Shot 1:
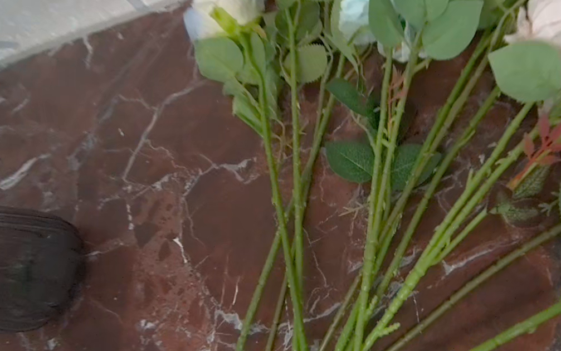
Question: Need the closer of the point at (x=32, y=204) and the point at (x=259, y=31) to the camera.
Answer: The point at (x=259, y=31)

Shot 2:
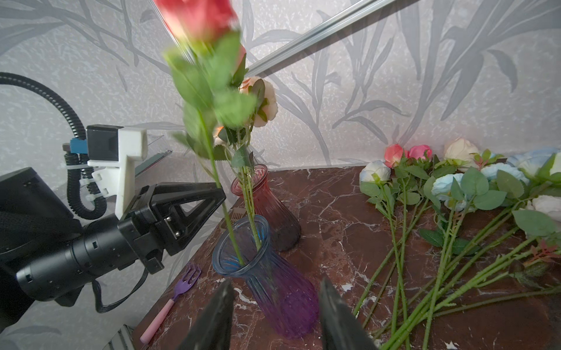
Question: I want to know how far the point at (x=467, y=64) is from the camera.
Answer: 41.1 centimetres

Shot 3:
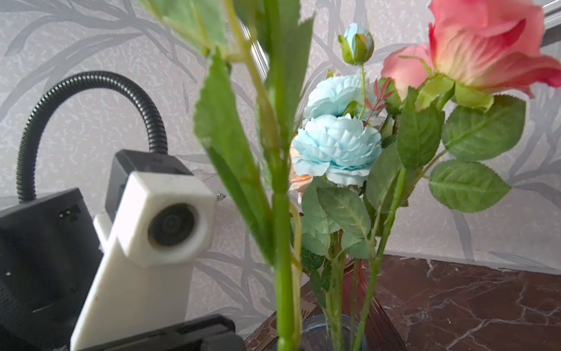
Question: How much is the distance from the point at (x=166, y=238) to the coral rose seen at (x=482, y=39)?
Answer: 19.6 centimetres

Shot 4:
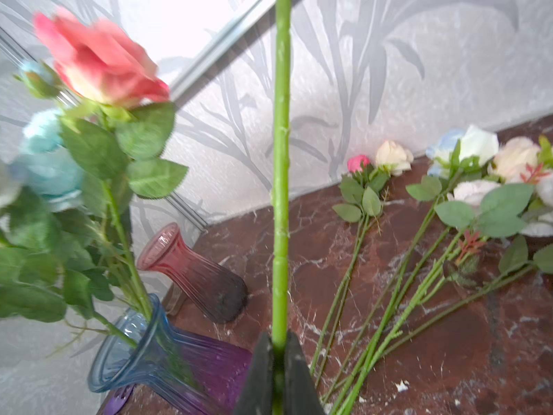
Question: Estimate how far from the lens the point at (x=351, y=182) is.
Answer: 48.1 centimetres

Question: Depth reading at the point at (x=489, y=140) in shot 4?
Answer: 32.8 centimetres

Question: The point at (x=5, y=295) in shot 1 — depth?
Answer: 36.0 centimetres

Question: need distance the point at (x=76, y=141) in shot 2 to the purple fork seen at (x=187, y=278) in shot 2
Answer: 55.6 centimetres

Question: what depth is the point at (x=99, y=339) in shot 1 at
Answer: 36.7 centimetres

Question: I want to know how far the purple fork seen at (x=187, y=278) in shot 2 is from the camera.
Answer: 63.9 centimetres

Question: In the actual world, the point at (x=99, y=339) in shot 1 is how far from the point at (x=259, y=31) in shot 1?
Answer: 29.5 centimetres

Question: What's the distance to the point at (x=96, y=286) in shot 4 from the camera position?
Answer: 24.1 centimetres

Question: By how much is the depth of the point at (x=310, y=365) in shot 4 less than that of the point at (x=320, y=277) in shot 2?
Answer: 8.7 centimetres

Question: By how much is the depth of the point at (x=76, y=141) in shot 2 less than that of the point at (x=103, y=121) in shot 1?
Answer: 27.2 centimetres

